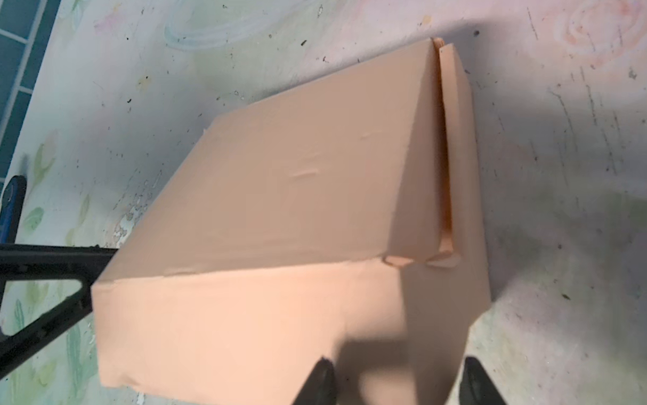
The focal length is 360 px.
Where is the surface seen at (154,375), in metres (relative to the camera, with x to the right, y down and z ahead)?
(-0.061, 0.060, 0.157)

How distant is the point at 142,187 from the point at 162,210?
188 mm

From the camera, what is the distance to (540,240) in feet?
0.477

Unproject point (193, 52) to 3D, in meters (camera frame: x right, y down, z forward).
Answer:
(-0.112, -0.127, 0.342)

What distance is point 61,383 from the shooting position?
0.390m

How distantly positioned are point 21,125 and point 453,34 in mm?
674

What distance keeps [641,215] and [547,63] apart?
2.93 inches

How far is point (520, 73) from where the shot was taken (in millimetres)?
158

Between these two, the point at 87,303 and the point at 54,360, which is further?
the point at 54,360

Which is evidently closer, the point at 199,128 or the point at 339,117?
the point at 339,117

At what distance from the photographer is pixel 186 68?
0.344 m

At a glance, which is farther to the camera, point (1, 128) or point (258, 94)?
point (1, 128)

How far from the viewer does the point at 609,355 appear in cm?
12.6

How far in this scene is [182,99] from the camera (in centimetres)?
34.1

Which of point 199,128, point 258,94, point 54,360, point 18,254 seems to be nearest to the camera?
point 18,254

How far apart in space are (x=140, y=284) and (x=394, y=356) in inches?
4.22

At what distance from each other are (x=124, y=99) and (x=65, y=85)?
0.160 meters

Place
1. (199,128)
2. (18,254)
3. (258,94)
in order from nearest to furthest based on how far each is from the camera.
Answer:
(18,254), (258,94), (199,128)

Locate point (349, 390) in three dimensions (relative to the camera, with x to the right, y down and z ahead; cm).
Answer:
(0.8, 4.5, 9.7)

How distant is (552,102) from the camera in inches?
5.80

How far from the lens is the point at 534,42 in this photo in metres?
0.155

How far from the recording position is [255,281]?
115 millimetres

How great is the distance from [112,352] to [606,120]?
0.229m
